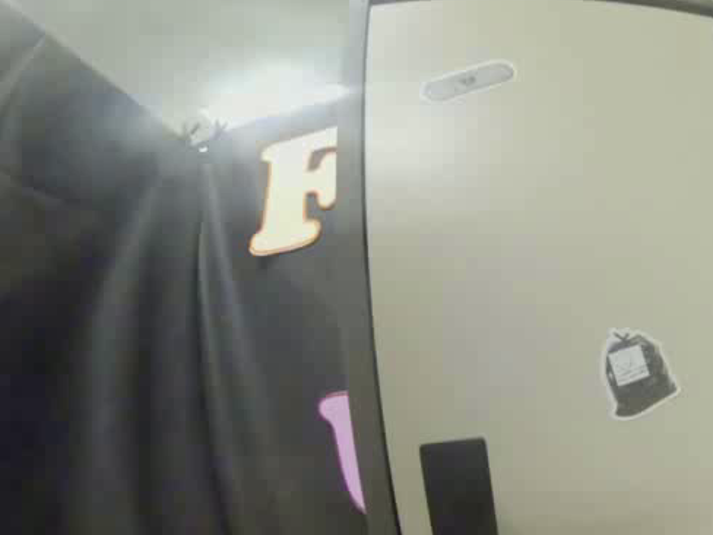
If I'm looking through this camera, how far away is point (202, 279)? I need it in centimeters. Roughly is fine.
97 cm
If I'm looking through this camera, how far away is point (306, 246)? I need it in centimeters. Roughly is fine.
94 cm
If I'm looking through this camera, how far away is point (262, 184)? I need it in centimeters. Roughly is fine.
104 cm
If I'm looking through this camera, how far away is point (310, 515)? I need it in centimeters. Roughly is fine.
76 cm
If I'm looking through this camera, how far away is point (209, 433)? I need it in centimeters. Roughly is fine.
84 cm
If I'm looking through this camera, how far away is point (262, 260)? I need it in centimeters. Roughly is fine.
96 cm
